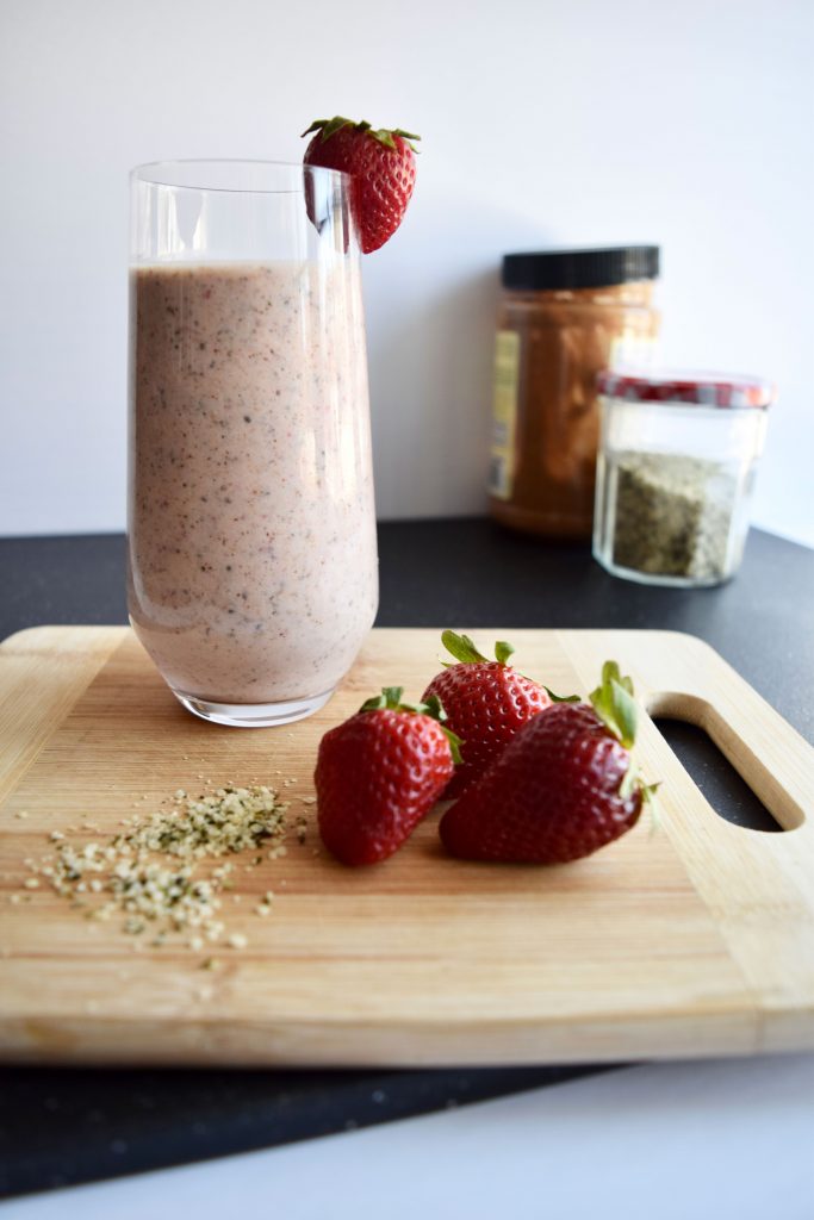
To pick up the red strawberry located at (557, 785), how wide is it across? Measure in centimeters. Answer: 3.5 cm
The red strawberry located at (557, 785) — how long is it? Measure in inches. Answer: 2.2 in
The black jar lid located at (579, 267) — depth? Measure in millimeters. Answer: 630 mm
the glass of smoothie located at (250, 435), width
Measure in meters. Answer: 0.066 m
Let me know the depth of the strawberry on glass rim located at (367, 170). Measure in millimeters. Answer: 412 mm
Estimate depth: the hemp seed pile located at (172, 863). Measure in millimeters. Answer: 381 mm
